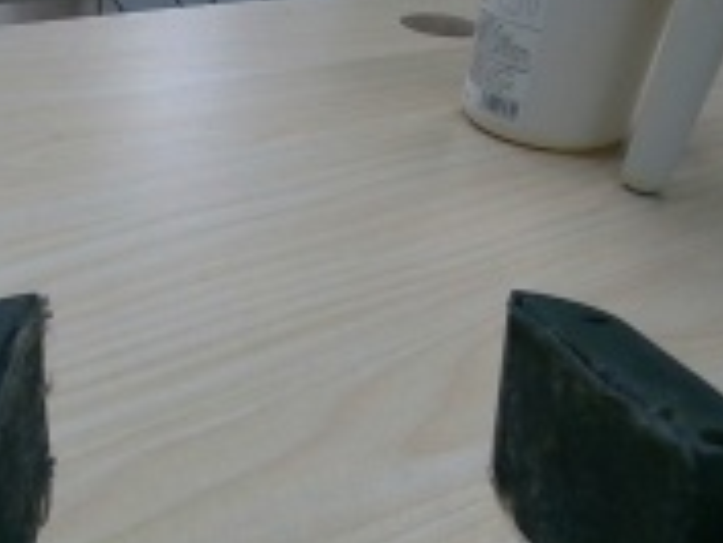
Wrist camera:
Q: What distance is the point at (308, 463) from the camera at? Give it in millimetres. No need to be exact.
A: 204mm.
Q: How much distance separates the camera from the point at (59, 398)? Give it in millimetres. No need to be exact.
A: 207mm.
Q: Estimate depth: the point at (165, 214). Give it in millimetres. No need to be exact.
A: 294mm.
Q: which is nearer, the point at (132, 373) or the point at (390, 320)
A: The point at (132, 373).
